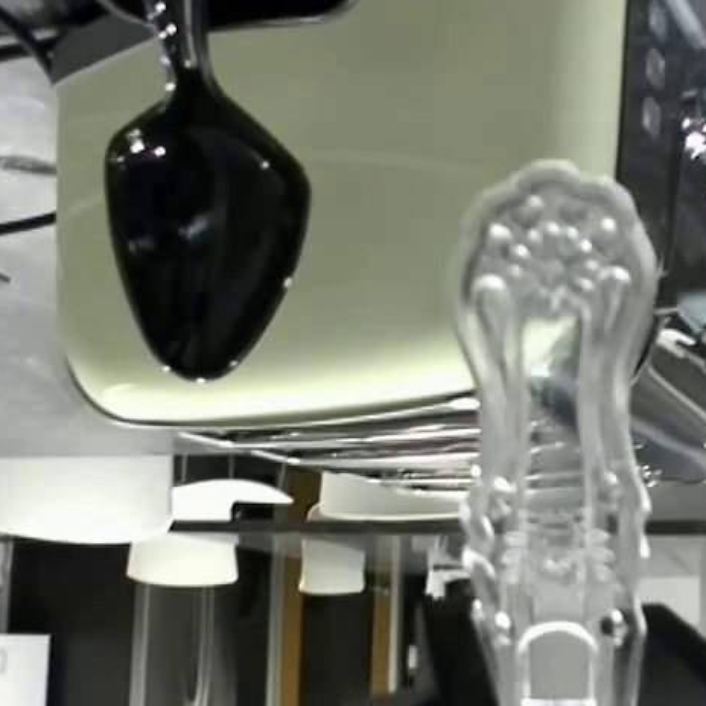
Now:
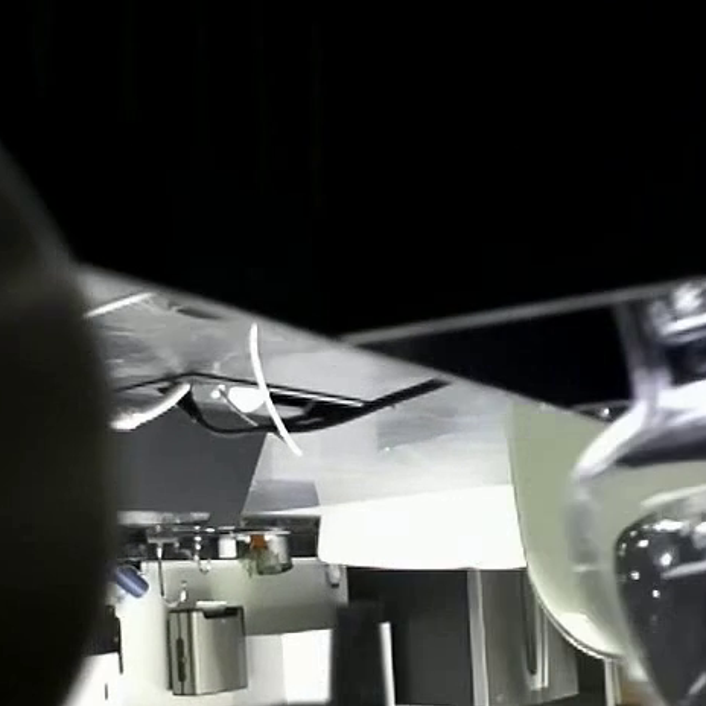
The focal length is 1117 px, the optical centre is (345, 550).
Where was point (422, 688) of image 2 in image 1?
[75, 703]
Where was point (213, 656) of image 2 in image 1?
out of view
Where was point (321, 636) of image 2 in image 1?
out of view
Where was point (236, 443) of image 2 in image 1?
out of view
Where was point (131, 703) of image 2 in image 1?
out of view
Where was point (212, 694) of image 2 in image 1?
out of view
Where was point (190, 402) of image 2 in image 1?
out of view
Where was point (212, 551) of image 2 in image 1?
out of view
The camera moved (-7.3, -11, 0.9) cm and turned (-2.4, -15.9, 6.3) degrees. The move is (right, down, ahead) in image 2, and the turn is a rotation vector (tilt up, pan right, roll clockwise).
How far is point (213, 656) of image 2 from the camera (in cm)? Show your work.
Match in image 1: out of view, so can't triangulate
Estimated depth ~ 483.2 cm
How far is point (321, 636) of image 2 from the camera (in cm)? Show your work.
Match in image 1: out of view, so can't triangulate
Estimated depth ~ 511.5 cm
